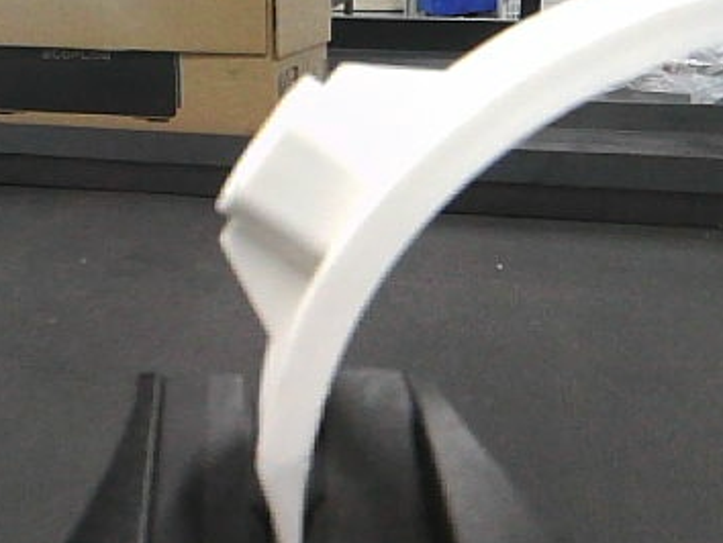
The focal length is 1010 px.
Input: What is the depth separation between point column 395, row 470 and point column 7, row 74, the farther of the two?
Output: 986 millimeters
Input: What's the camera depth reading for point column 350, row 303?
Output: 90 millimeters
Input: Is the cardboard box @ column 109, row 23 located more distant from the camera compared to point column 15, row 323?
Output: Yep
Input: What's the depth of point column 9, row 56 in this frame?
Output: 1069 millimeters
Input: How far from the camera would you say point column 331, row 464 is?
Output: 93 millimeters
